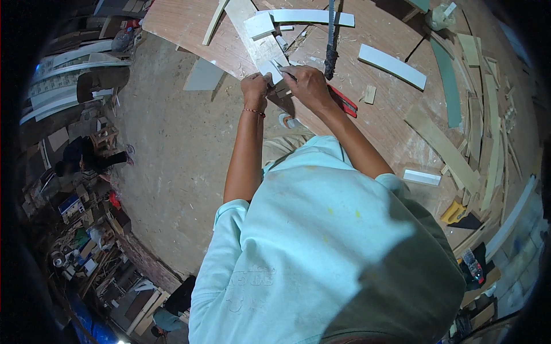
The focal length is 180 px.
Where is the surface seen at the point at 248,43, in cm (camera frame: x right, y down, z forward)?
(-9.9, -36.2, 36.7)

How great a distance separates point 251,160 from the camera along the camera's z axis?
313 millimetres

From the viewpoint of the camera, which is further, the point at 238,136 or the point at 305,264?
the point at 238,136

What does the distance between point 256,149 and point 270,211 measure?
0.452ft

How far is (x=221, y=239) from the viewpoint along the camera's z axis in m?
0.230

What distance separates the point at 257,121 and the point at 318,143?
18.0 cm

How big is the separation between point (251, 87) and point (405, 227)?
349 millimetres

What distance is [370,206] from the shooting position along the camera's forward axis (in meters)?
0.207

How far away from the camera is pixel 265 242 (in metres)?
0.214

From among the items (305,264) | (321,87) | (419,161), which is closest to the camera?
(305,264)

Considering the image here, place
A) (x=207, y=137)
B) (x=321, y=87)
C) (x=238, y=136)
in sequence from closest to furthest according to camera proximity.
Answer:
1. (x=321, y=87)
2. (x=238, y=136)
3. (x=207, y=137)

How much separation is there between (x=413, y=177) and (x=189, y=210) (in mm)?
2134

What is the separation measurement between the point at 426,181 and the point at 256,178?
49.6 cm

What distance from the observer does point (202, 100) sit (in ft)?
4.114

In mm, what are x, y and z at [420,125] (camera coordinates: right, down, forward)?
(359, -140, 351)

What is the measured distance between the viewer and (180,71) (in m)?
1.159

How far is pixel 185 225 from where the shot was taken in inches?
79.34

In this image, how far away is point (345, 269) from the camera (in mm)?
158

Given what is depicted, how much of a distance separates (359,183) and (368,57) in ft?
1.088

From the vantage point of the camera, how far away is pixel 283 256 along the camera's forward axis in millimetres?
195

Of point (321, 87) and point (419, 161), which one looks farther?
point (419, 161)

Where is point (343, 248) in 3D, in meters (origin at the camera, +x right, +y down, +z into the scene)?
(0.065, 0.078, 0.178)

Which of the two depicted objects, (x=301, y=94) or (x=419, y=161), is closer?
(x=301, y=94)
